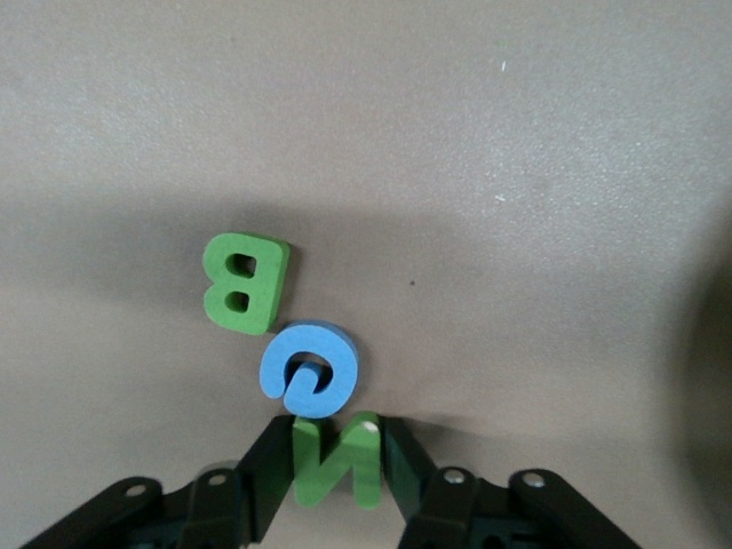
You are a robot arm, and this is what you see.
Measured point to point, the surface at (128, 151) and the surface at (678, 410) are 199 mm apart.
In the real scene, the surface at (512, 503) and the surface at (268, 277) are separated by 91 mm, point to point.
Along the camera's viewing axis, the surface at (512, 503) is 104 mm out.
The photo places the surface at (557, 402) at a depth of 147 mm.
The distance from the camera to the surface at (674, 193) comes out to 136 mm.
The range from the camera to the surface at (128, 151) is 144 mm.
